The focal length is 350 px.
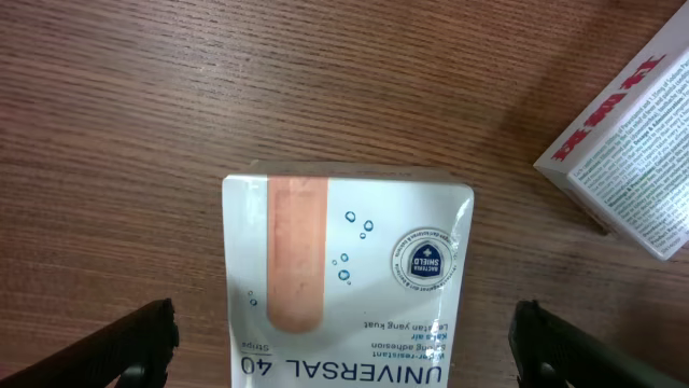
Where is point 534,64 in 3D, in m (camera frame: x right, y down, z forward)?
(0.073, -0.050, 0.134)

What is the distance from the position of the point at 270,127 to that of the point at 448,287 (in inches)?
3.53

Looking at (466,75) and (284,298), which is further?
(466,75)

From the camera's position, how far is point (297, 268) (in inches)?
4.42

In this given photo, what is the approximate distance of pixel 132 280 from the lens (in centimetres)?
15.7

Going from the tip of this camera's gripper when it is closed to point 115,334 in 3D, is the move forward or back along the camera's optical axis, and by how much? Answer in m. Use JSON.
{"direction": "back", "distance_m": 0.023}

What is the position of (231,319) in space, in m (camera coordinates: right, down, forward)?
(-0.038, 0.042, 0.118)

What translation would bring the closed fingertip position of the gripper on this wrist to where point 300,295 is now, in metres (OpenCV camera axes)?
(-0.014, -0.001, 0.019)

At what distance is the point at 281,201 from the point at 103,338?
5.5 cm

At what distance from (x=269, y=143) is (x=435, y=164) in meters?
0.07

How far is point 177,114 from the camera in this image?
0.14m

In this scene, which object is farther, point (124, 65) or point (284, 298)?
point (124, 65)

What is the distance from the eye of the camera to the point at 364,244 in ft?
0.36

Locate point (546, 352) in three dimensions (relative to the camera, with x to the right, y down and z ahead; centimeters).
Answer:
(4.6, 3.6, 7.9)

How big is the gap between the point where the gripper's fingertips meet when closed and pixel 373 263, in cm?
2.2

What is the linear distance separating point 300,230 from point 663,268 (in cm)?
15.8

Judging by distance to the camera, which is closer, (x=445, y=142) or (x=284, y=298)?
(x=284, y=298)

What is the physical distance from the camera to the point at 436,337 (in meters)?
0.12

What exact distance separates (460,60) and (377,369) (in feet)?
0.38

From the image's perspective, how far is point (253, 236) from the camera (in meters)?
0.11

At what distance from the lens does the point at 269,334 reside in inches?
4.63

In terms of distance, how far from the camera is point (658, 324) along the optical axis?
155 mm

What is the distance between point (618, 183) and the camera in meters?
0.12

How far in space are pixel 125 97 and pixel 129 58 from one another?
1.5 cm

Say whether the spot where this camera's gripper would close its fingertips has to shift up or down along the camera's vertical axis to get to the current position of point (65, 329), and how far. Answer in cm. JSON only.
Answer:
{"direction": "down", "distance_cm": 3.0}
